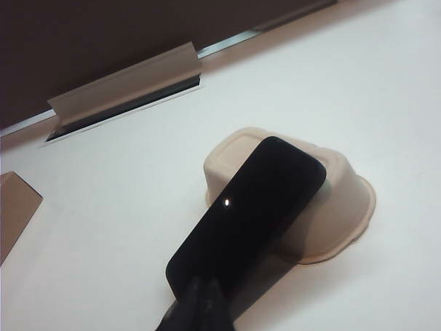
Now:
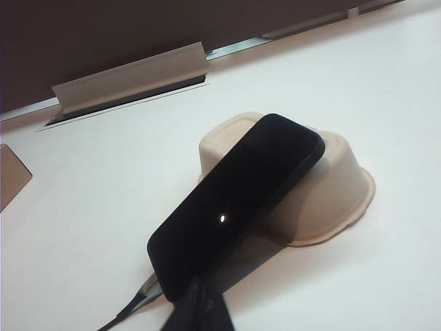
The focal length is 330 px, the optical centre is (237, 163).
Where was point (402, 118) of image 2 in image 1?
[398, 120]
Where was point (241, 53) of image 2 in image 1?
[234, 48]
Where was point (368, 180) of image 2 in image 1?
[369, 191]
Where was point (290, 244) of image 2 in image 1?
[300, 262]
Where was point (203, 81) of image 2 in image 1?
[198, 83]
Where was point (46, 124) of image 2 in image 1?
[47, 139]
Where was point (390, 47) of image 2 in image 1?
[382, 37]
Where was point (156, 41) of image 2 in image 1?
[146, 44]
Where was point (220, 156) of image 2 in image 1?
[227, 179]
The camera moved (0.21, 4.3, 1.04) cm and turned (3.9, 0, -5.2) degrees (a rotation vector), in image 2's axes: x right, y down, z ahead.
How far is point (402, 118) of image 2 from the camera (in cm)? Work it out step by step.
Same point in image 1: (398, 120)
Lens distortion: small
Corrected for the turn = (398, 120) rotated by (-3.9, 0, 5.2) degrees = (399, 157)
Parallax in y = 157 - 118 = 39 px
Pixels from centre = 157 - 163 = -6 px
Depth = (focal length * move down - pixels from centre * move ahead) / parallax = (330 * 4.3 - (-6) * 1.04) / 39 = (1419 - (-6.24)) / 39 = 1425.24 / 39 = 36.5 cm
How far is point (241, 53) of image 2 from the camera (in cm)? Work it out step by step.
Same point in image 1: (234, 48)
Lens distortion: small
Corrected for the turn = (234, 48) rotated by (-3.9, 0, 5.2) degrees = (243, 73)
Parallax in y = 73 - 53 = 20 px
Pixels from centre = 73 - 163 = -90 px
Depth = (focal length * move down - pixels from centre * move ahead) / parallax = (330 * 4.3 - (-90) * 1.04) / 20 = (1419 - (-93.6)) / 20 = 1512.6 / 20 = 75.6 cm
